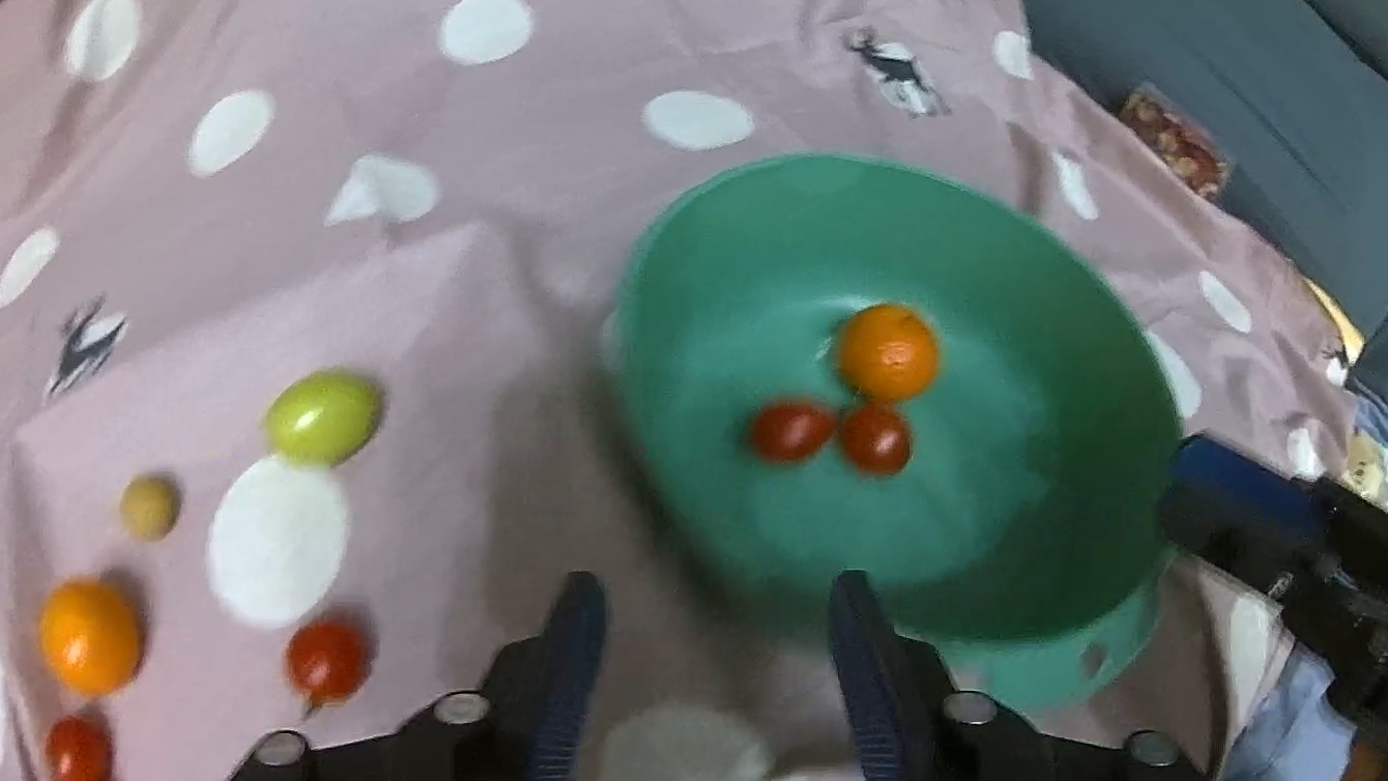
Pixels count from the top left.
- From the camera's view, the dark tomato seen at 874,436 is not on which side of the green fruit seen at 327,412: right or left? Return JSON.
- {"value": "left"}
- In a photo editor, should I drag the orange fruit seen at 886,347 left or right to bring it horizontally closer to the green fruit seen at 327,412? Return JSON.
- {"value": "left"}
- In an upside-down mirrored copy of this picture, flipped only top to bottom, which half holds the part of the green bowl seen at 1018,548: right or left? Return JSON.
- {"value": "right"}
